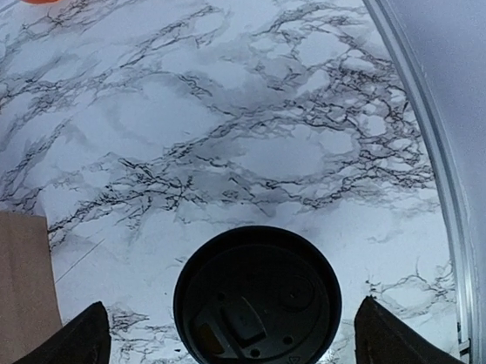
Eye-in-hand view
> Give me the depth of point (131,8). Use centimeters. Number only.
31.2
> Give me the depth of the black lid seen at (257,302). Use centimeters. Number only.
14.0
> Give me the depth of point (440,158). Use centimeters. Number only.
27.7
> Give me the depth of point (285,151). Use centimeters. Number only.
27.1
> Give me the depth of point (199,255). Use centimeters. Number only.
15.1
